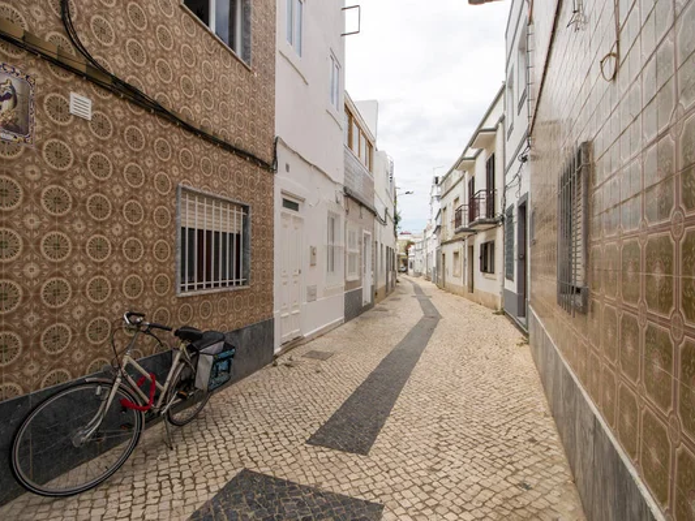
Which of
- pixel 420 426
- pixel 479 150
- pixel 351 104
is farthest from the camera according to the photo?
pixel 479 150

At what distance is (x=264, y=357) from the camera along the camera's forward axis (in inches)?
228

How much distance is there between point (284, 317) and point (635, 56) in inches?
229

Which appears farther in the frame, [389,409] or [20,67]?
[389,409]

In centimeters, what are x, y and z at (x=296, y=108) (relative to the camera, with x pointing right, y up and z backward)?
(-90, 267, -695)

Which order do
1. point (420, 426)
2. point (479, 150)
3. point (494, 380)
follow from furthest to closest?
1. point (479, 150)
2. point (494, 380)
3. point (420, 426)

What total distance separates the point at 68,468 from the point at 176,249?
79.5 inches

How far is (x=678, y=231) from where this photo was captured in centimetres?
124

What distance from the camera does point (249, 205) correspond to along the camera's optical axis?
5405mm

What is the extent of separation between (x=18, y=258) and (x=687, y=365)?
3.38 m

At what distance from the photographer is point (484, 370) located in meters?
5.87

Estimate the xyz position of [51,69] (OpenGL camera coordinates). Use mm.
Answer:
(-2068, 1333, -2697)

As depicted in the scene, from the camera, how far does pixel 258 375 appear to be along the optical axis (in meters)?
5.37

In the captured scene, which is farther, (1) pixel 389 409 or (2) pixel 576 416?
(1) pixel 389 409

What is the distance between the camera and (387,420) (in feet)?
13.0

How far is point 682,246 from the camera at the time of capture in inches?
48.1

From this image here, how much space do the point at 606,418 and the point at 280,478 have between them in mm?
2083

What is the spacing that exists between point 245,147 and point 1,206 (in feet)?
10.6

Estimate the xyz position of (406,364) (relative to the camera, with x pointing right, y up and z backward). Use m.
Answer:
(0.90, -1.61, -6.21)

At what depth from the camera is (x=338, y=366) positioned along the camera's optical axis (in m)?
5.94

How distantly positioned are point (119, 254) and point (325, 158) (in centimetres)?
579

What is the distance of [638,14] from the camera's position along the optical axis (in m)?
1.60
